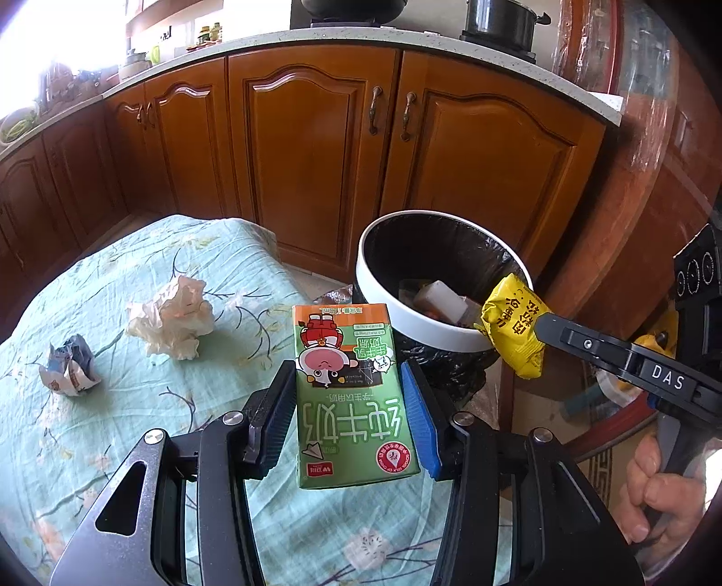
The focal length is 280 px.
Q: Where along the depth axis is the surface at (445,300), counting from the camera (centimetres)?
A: 30.9 centimetres
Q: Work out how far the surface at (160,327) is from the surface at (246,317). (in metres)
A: 0.086 metres
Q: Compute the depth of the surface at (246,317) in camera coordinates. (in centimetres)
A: 24.1 centimetres
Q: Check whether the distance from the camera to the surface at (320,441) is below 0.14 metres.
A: yes
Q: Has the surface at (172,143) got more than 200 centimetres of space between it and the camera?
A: no
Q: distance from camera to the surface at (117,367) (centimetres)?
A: 18.8 centimetres
